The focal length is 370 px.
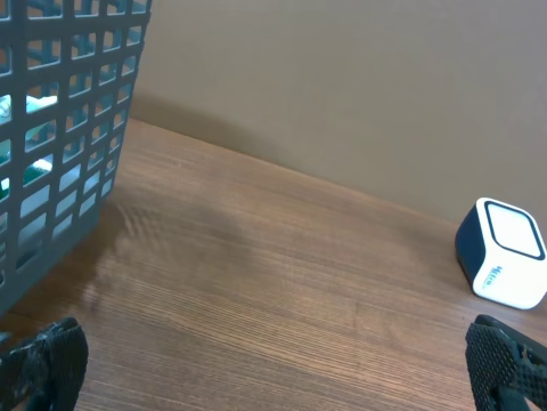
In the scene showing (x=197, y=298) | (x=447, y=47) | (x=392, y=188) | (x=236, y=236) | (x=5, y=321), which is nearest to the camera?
(x=5, y=321)

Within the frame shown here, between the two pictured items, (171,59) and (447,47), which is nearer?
(447,47)

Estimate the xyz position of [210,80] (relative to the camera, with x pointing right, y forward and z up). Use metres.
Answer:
(-0.101, 0.590, 0.198)

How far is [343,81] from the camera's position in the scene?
21.98 inches

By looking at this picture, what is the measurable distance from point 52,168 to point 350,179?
47.4cm

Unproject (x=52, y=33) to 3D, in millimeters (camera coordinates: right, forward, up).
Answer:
(-113, 190, 88)

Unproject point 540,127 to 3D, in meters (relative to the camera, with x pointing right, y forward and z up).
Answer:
(0.399, 0.542, 0.117)

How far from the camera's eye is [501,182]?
1.934 feet

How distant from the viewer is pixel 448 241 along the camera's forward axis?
0.561 metres

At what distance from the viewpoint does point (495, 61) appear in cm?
51.2

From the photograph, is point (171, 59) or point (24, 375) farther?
point (171, 59)

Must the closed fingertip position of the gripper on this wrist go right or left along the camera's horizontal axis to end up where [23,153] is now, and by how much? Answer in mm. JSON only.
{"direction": "left", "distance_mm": 139}

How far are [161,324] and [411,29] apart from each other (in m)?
0.492

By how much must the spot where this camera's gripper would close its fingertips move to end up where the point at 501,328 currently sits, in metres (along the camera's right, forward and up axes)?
(0.052, -0.013, 0.006)

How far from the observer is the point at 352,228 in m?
0.512

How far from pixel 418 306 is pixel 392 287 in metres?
0.034

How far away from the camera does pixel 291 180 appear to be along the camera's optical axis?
58.5cm

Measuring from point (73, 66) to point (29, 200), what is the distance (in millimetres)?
91

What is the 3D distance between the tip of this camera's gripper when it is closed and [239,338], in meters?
0.223

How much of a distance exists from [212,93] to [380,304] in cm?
41.2

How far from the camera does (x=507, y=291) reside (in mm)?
445

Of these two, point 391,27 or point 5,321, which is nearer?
point 5,321

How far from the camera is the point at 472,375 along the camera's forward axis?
0.291 feet

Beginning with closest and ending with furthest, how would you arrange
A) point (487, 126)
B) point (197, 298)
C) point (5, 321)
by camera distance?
point (5, 321), point (197, 298), point (487, 126)

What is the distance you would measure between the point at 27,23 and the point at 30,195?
0.105 meters

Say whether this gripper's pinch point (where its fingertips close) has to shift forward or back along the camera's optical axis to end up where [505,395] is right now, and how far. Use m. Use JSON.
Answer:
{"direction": "back", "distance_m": 0.018}

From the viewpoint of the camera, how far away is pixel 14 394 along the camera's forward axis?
0.069m
